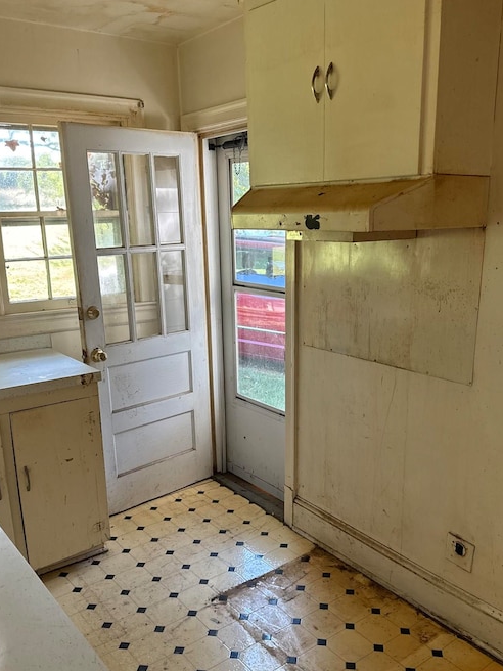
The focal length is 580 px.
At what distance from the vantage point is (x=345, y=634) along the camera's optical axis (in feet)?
7.22

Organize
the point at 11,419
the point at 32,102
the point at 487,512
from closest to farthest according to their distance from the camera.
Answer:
the point at 487,512, the point at 11,419, the point at 32,102

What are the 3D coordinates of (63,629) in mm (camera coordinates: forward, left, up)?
(1027, 339, -532)

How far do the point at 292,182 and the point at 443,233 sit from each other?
0.58m

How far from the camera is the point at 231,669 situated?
2047 mm

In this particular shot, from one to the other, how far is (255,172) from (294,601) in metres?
1.79

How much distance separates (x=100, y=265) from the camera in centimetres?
302

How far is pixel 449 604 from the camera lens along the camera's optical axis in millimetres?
2221

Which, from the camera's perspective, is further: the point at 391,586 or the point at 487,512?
the point at 391,586

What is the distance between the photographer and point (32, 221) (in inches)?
118

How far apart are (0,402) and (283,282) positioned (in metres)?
1.55

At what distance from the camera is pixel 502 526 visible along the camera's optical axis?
202cm

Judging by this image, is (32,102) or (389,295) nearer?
(389,295)

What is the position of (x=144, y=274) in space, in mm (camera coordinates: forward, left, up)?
(3237, 587, 332)

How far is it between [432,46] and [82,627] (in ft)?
7.94

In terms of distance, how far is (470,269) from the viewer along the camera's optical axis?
6.61 feet

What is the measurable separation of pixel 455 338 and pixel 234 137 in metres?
1.81

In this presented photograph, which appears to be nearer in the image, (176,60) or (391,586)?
(391,586)

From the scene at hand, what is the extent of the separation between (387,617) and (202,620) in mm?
760

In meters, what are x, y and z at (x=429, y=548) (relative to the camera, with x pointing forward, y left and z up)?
(2.29, -0.73, -0.87)

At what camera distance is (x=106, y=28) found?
9.78ft

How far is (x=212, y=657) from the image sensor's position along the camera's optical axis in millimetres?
2110

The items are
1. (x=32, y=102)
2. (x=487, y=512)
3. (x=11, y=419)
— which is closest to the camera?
(x=487, y=512)
